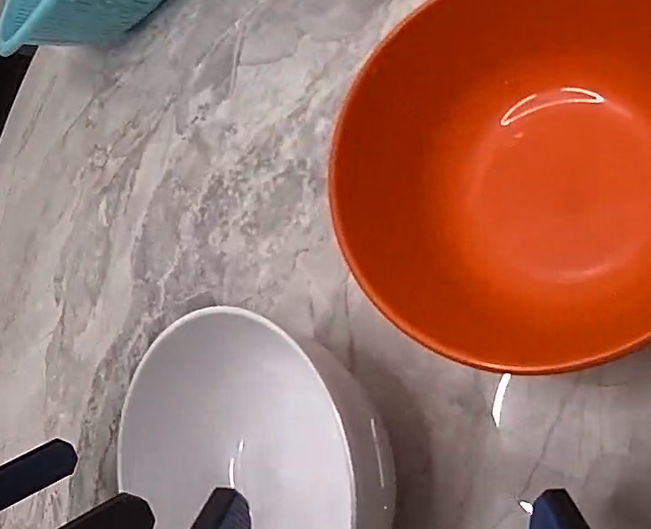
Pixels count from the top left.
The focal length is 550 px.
Judging by eye, the surface at (507, 39) is 5.8 in from the camera.
Of the surface at (621, 177) and the surface at (128, 327), nearest the camera position is the surface at (621, 177).
The distance from the camera to the surface at (614, 14) is 4.8 in.
In this image, the depth of the surface at (609, 211) is roughly 5.5 in.
The distance from the camera to the surface at (449, 242) is 6.3 in.
The actual distance between the surface at (614, 14) and the surface at (128, 327) is close to 10.6 in.
From the lens, the surface at (68, 84) is about 17.6 in away.
